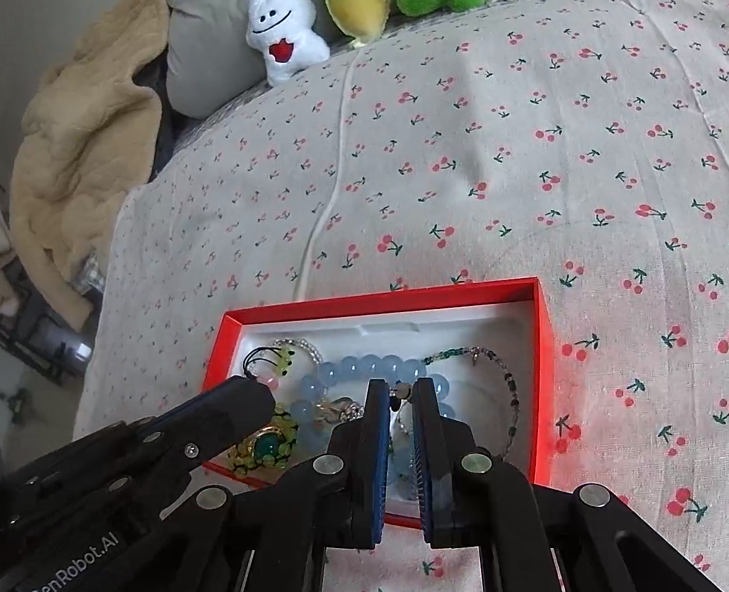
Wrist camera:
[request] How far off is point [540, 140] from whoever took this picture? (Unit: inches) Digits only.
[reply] 8.6
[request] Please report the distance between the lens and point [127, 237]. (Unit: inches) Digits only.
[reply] 24.0
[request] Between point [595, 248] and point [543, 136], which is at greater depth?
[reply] point [543, 136]
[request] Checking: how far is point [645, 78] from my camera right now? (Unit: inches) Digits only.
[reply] 7.2
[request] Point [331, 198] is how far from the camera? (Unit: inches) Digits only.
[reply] 12.2
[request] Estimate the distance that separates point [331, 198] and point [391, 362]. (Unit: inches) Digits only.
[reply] 7.4
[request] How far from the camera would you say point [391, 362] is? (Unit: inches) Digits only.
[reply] 6.3
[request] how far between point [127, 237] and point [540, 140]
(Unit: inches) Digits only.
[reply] 27.0
